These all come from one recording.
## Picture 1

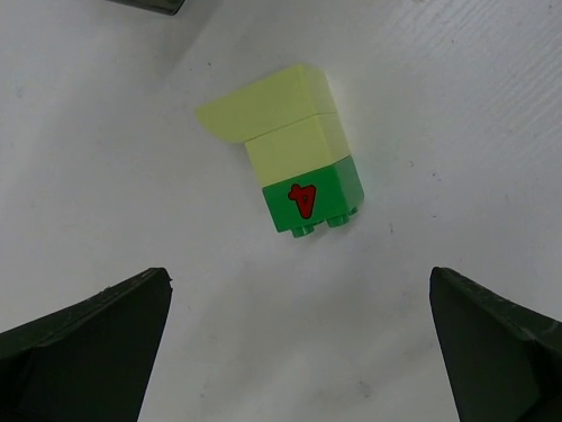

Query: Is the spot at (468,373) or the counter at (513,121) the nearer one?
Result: The spot at (468,373).
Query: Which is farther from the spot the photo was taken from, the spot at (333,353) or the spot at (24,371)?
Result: The spot at (333,353).
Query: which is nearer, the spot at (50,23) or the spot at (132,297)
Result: The spot at (132,297).
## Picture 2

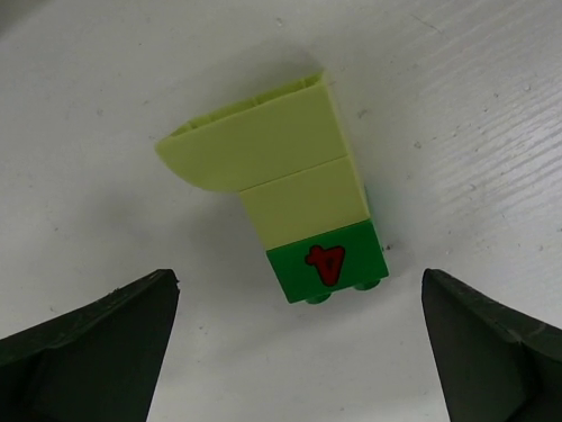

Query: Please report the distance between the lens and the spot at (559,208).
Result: 143 millimeters.
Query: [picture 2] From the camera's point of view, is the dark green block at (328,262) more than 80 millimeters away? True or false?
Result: True.
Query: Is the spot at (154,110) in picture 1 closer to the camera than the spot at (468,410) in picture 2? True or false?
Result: False.
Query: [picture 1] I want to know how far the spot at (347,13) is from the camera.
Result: 180 millimeters.
